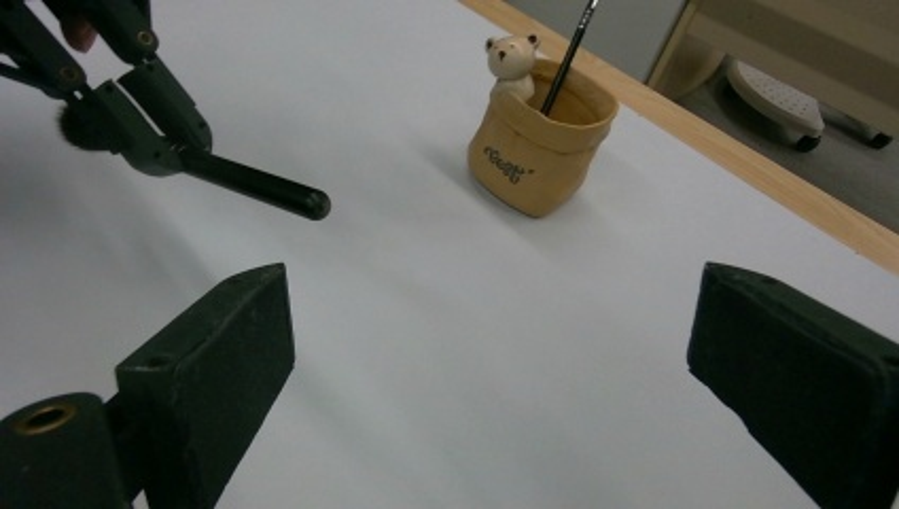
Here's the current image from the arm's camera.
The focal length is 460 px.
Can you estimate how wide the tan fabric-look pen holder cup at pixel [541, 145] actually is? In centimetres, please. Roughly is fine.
7 centimetres
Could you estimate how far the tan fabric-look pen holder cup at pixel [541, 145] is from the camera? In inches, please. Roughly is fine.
11 inches
